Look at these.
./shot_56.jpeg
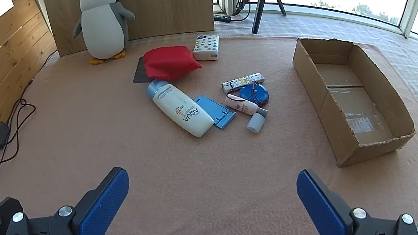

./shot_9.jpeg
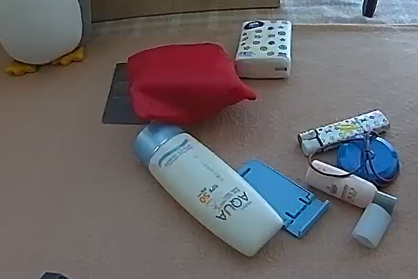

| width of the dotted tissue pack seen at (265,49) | 5.4 cm. |
